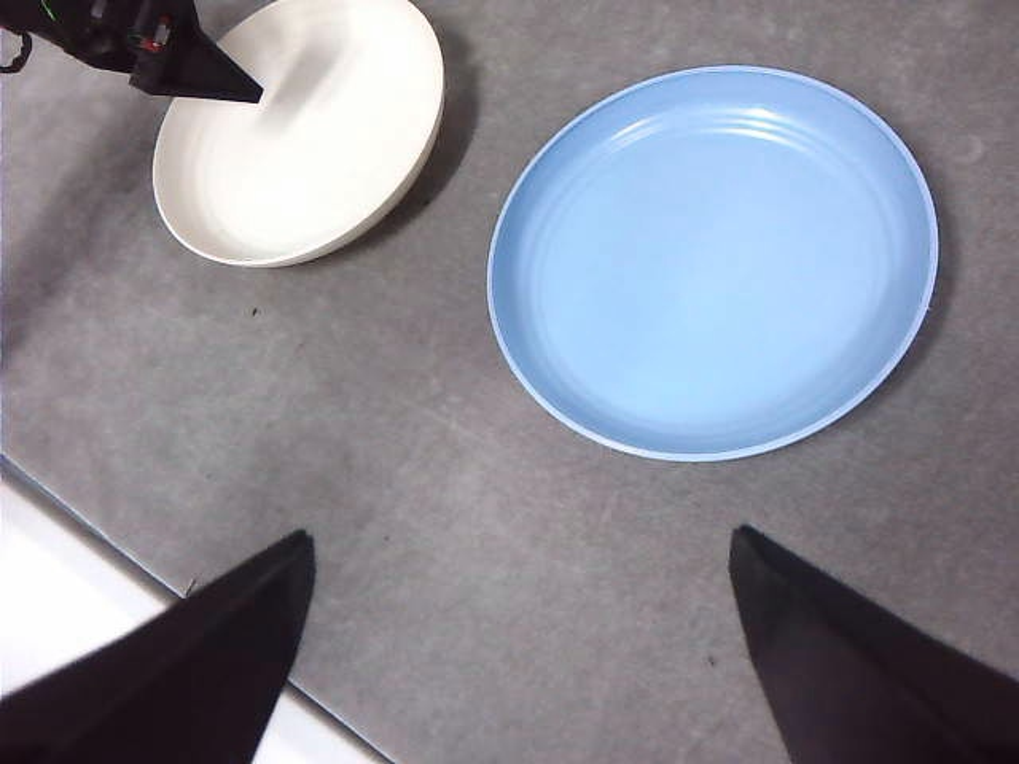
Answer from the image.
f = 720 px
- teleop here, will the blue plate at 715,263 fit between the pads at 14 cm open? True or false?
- False
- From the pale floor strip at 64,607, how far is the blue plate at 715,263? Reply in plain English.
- My estimate is 39 cm.
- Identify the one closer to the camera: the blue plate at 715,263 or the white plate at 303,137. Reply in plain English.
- The blue plate, I think.
